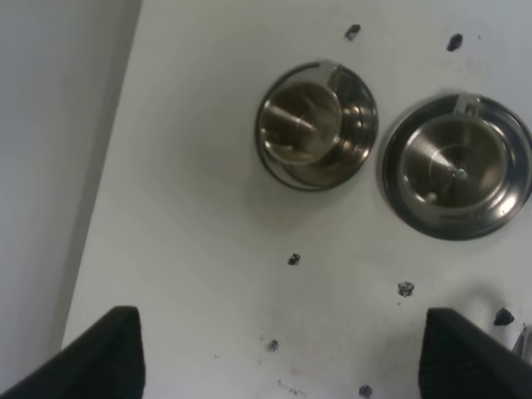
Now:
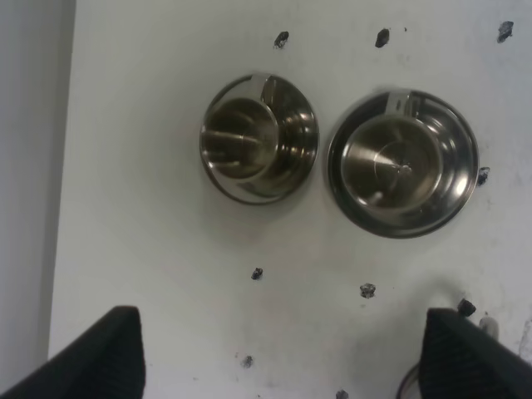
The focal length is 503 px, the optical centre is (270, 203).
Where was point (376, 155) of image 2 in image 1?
[433, 156]
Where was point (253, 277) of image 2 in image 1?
[290, 262]
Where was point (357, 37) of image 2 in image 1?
[428, 39]
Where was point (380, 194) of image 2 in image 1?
[434, 194]
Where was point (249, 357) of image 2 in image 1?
[275, 342]
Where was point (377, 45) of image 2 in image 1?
[449, 48]
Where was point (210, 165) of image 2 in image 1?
[267, 144]
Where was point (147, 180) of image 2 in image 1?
[194, 155]
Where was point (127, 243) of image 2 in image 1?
[165, 215]
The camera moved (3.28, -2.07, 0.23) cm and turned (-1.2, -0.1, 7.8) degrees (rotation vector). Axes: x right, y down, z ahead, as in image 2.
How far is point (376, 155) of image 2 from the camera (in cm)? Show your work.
Match in image 1: (433, 156)
Lens distortion: small
Corrected for the turn = (433, 156) rotated by (1.2, 0.1, -7.8) degrees = (426, 124)
Parallax in x = 426 - 376 = 50 px
Pixels from centre = 426 - 270 = 156 px
Depth = (focal length · move right - pixels from centre · move ahead) / parallax = (503 · 3.28 - 156 · 0.23) / 50 = (1649.84 - 35.88) / 50 = 1613.96 / 50 = 32.3 cm
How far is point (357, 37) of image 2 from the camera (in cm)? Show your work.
Match in image 1: (428, 39)
Lens distortion: small
Corrected for the turn = (428, 39) rotated by (1.2, 0.1, -7.8) degrees = (406, 7)
Parallax in x = 406 - 357 = 49 px
Pixels from centre = 406 - 270 = 136 px
Depth = (focal length · move right - pixels from centre · move ahead) / parallax = (503 · 3.28 - 136 · 0.23) / 49 = (1649.84 - 31.28) / 49 = 1618.56 / 49 = 33.0 cm
